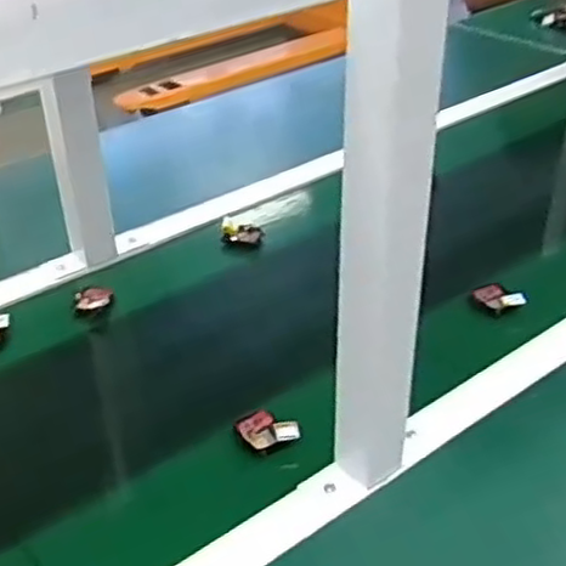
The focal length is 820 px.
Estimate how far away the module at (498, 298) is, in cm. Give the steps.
Edge pixels: (473, 291), (523, 307)
Physical size: about 5.4 cm
Size in pixels = sqrt((523 - 473)^2 + (307 - 291)^2) = 52 px
Distance from the camera = focal length * physical size / size in pixels = 820 * 5.4 / 52 = 85.2 cm
